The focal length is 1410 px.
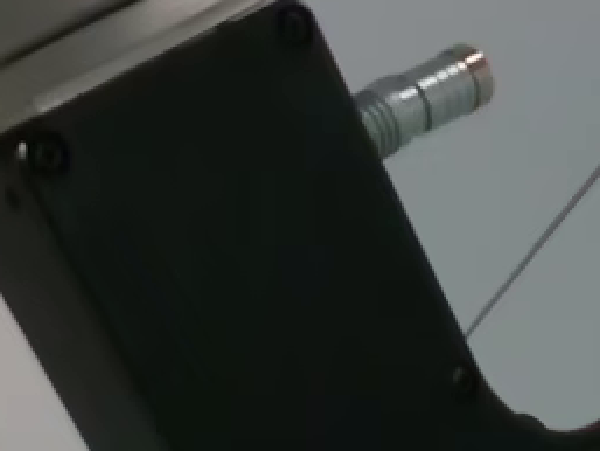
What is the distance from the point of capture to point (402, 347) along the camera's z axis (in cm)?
16.6

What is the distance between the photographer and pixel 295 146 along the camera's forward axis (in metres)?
0.159

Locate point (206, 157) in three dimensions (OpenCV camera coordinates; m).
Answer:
(-0.010, -0.007, 0.153)

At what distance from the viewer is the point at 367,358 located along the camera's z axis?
163 millimetres

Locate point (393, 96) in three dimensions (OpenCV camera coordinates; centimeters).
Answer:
(1.2, -1.6, 18.0)

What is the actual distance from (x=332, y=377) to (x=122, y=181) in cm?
3.3

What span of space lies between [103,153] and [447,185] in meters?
0.441

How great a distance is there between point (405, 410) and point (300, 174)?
0.102 feet

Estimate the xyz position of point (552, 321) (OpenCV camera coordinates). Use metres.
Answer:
(0.096, 0.036, 0.533)

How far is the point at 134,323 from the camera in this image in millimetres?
147

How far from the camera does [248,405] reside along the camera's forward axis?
0.506ft

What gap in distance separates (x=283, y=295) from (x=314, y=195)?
12 millimetres

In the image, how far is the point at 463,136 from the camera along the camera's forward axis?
0.578 meters

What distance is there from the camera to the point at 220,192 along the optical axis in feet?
0.504

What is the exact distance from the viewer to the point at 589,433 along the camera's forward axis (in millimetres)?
184

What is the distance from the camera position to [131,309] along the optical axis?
147 millimetres

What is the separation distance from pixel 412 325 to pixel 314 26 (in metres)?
0.036
